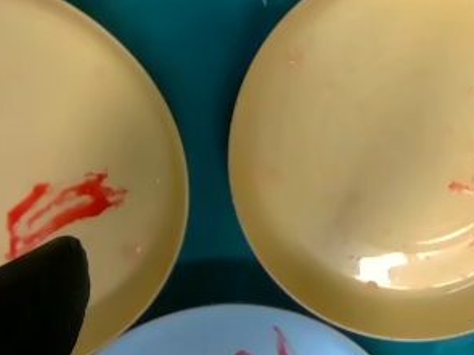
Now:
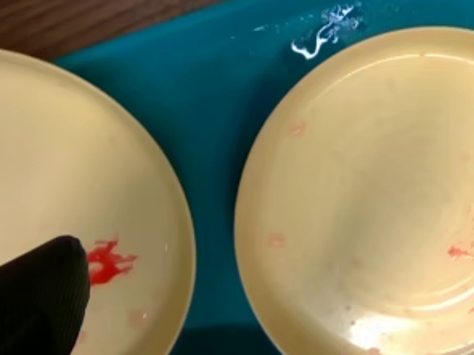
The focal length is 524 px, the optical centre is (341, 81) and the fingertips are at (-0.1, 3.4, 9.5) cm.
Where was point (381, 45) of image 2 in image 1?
out of view
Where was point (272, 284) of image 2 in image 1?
[269, 219]
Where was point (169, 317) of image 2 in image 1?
[163, 251]
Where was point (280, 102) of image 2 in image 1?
[274, 29]
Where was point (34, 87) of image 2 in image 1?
[15, 10]
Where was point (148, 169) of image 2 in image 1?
[138, 101]
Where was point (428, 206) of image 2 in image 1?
[428, 140]
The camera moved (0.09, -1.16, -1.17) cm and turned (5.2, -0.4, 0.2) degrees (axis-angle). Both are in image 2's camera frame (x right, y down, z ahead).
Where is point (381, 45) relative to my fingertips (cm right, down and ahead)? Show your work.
Same point in image 1: out of view, so can't triangulate
Depth by eye ≈ 24.8 cm
Right of the camera = (x - centre x) · depth / focal length = (381 - 341) · 24.8 / 524 = 1.9 cm
Down from the camera = (y - centre y) · depth / focal length = (45 - 81) · 24.8 / 524 = -1.7 cm
Offset = (right, down, depth) - fingertips = (1.9, -1.7, 24.8) - (-0.1, 3.4, 9.5) = (2.0, -5.1, 15.3) cm
If I closed now, would that point be between the fingertips? no
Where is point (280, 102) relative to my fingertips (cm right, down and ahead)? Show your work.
Same point in image 1: (274, 29)
Lens distortion: small
With the camera's turn undone = (274, 29) rotated by (-5.2, 0.4, -0.2) degrees = (278, 77)
Shift in y = 77 - 102 = -25 px
Pixels from centre = 77 - 81 = -4 px
Depth = (focal length · move down - pixels from centre · move ahead) / shift = (524 · (-1.16) - (-4) · (-1.17)) / (-25) = (-607.84 - 4.68) / (-25) = -612.52 / (-25) = 24.5 cm
Right of the camera = (x - centre x) · depth / focal length = (280 - 341) · 24.5 / 524 = -2.9 cm
Down from the camera = (y - centre y) · depth / focal length = (102 - 81) · 24.5 / 524 = 1.0 cm
Offset = (right, down, depth) - fingertips = (-2.9, 1.0, 24.5) - (-0.1, 3.4, 9.5) = (-2.8, -2.4, 15.0) cm
If I closed now, would that point be between the fingertips? no
